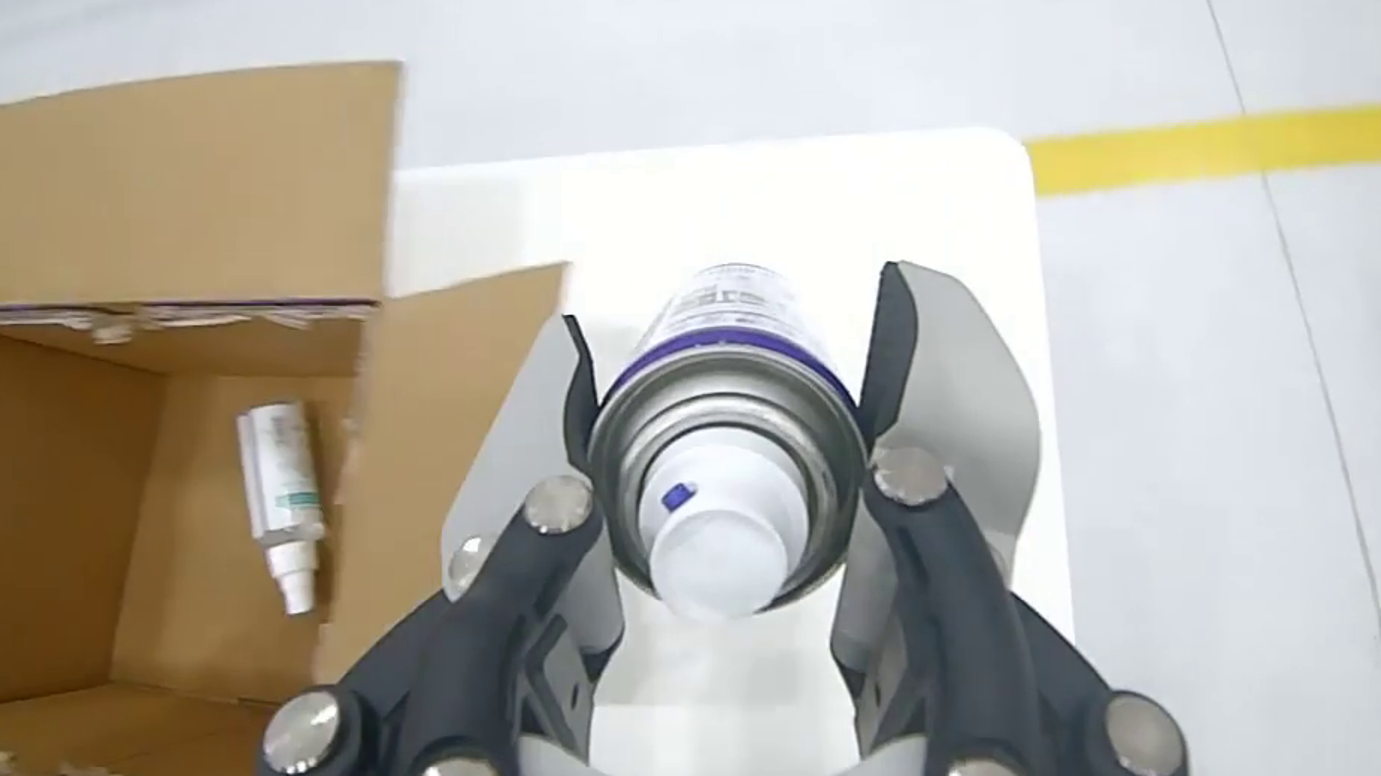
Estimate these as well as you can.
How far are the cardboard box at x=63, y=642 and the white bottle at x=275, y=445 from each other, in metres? It's about 0.190 metres.
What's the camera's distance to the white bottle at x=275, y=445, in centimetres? About 45.7 centimetres.
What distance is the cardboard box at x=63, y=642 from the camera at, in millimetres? Looks like 444 millimetres.
